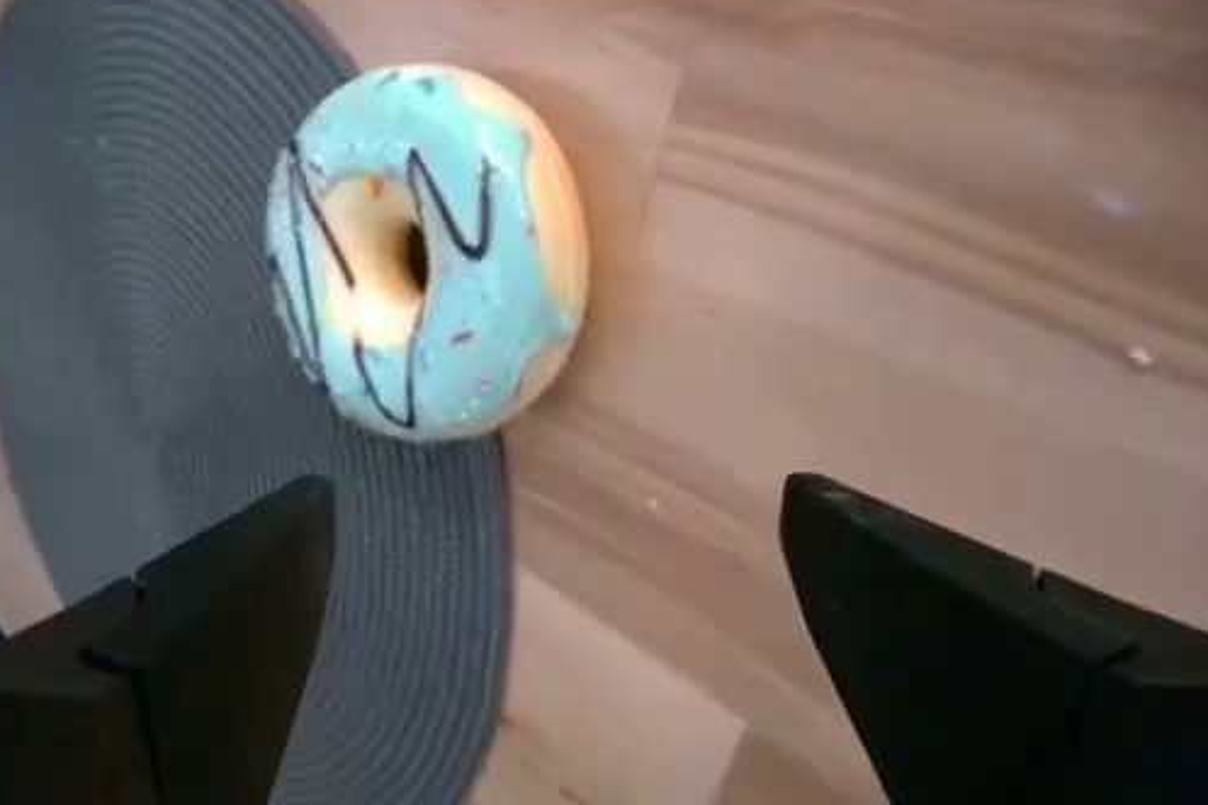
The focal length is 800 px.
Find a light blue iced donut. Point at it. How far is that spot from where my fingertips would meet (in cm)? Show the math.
Where the fingertips would meet: pixel (572, 506), depth ≈ 10.9 cm
Light blue iced donut: pixel (424, 217), depth ≈ 16.4 cm
Forward = object depth - fingertip depth = 16.4 - 10.9 = 5.5 cm
Right of the fingertips ≈ -2.5 cm
Down from the fingertips ≈ -5.0 cm
Straight-line distance = √(forward² + right² + down²) = √(5.5² + (-2.5)² + (-5.0)²) = 7.8 cm
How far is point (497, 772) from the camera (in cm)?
23.2
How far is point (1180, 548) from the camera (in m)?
0.118
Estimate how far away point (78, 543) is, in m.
0.401
